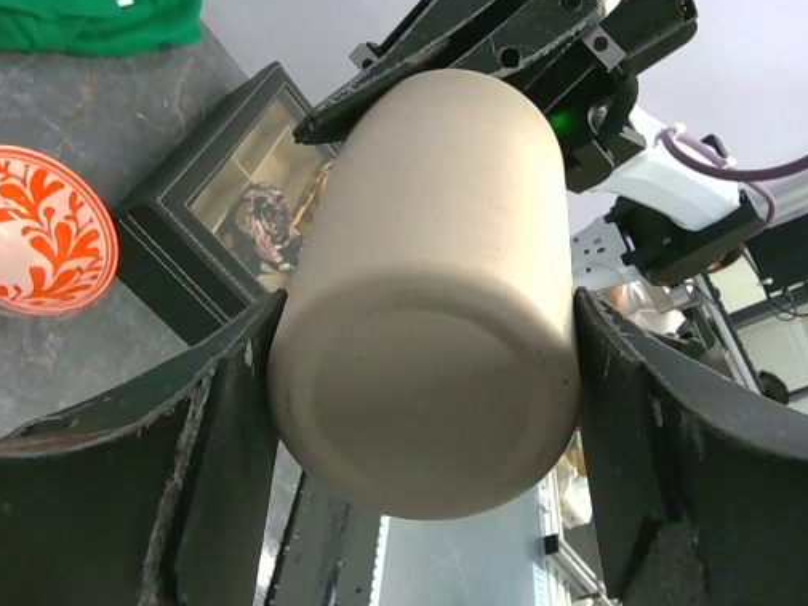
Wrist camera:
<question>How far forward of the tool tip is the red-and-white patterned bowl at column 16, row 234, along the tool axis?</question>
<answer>I'd say 7.1 inches.</answer>
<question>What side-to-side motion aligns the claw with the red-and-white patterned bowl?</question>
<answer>Approximately 11.1 inches left.</answer>
